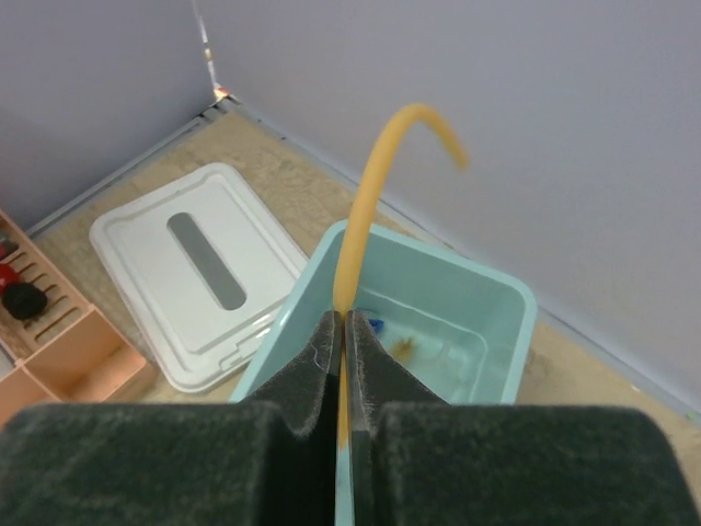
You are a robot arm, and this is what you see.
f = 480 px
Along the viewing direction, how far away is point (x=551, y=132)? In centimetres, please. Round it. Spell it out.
Forty-four centimetres

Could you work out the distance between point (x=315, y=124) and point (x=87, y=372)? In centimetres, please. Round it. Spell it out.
Forty-four centimetres

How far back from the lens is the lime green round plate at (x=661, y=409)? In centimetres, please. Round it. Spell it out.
Lime green round plate not visible

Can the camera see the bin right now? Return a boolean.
True

